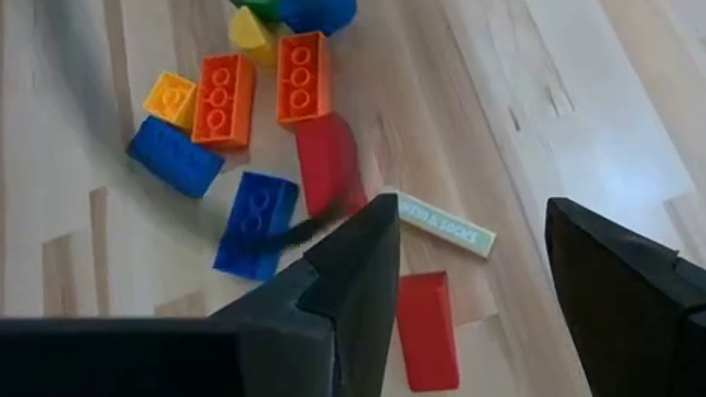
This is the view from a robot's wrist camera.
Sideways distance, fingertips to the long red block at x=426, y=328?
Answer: 12 mm to the left
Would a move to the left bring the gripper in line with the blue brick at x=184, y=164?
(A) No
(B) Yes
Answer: (B) Yes
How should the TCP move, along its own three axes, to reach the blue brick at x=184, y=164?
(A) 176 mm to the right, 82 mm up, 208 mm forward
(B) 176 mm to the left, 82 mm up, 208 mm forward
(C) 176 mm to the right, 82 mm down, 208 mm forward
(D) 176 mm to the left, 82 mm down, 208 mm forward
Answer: (D) 176 mm to the left, 82 mm down, 208 mm forward
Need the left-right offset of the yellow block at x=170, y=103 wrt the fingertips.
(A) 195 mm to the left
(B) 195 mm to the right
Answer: (A) 195 mm to the left
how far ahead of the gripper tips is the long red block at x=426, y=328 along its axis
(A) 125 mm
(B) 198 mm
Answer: (A) 125 mm
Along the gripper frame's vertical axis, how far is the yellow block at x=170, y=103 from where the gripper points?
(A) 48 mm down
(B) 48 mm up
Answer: (A) 48 mm down
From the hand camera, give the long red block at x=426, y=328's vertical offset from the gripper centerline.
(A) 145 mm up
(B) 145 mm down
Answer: (B) 145 mm down
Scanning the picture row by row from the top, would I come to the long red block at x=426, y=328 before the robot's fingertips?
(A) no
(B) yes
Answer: (A) no
